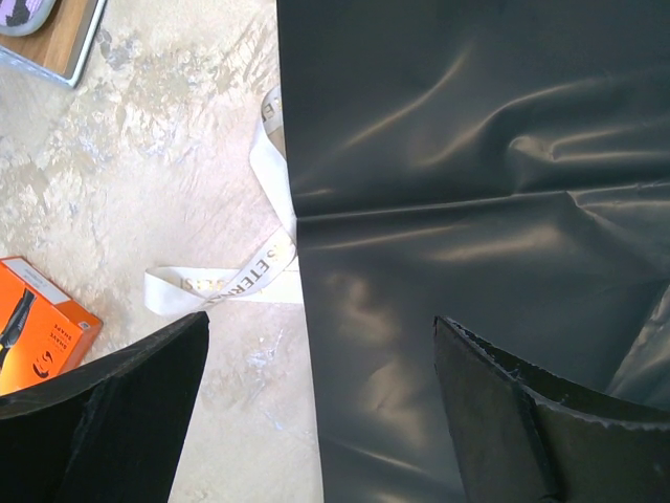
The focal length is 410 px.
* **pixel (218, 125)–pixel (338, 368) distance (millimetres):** 208
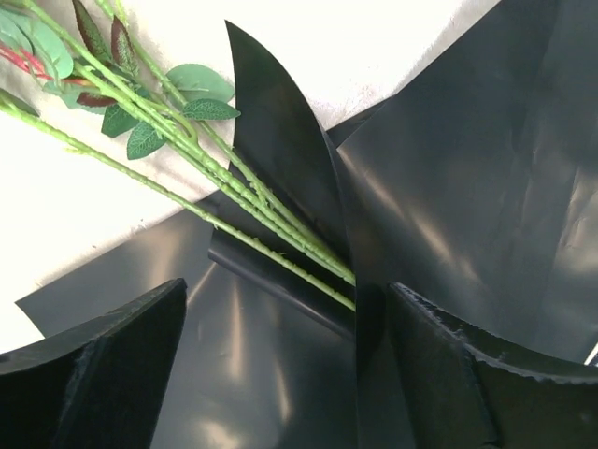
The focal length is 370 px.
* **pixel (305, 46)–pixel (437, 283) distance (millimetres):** 168
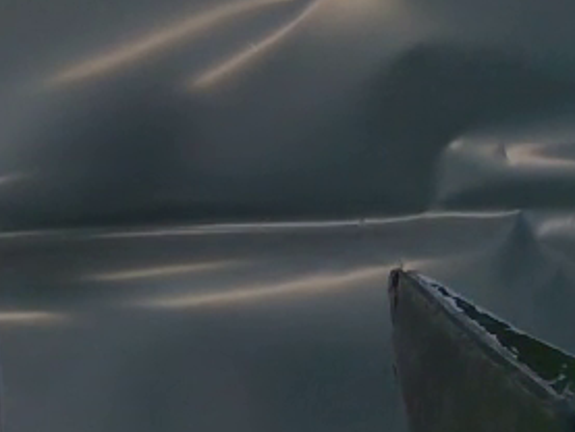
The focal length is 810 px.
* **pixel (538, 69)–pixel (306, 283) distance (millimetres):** 112
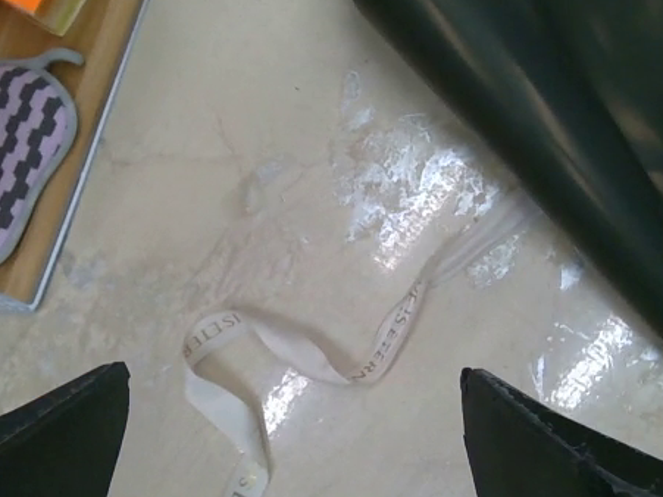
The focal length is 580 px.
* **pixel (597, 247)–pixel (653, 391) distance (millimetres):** 101
